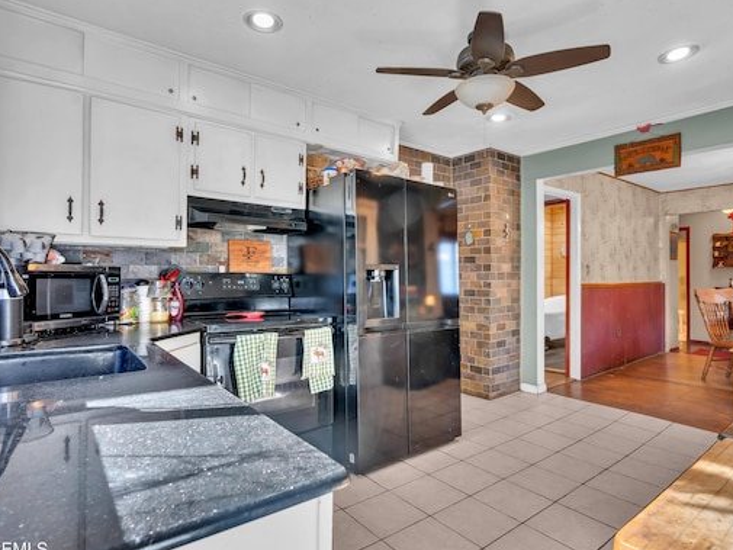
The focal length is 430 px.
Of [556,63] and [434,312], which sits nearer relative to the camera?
[556,63]

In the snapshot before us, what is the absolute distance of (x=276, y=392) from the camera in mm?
2470

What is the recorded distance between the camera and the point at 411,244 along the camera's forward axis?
9.50 ft

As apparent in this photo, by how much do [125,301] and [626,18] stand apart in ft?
10.1

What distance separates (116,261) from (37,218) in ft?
1.78

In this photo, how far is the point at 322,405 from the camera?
106 inches

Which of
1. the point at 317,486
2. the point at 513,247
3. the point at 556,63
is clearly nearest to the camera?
the point at 317,486

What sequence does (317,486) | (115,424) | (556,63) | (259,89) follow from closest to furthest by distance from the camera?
1. (317,486)
2. (115,424)
3. (556,63)
4. (259,89)

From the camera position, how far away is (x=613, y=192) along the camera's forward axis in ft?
18.2

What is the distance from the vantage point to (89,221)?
2.17 m

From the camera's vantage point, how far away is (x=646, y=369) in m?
5.33

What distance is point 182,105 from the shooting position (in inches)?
96.4

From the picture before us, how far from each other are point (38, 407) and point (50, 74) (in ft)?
6.22

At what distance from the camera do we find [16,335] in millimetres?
1664

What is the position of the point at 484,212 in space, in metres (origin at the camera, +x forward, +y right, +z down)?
(4.21, 1.16, -0.62)

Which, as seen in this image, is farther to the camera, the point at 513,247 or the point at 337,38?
the point at 513,247

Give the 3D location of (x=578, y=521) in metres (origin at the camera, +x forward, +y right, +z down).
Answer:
(2.13, 1.05, 1.22)

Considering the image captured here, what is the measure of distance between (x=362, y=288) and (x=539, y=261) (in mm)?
2418

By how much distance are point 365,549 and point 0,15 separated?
2.96 m

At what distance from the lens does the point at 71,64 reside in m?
2.12

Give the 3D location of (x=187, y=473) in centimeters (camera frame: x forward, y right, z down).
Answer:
(62, -26, 28)

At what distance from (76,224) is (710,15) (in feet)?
10.8

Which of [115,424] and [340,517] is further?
[340,517]
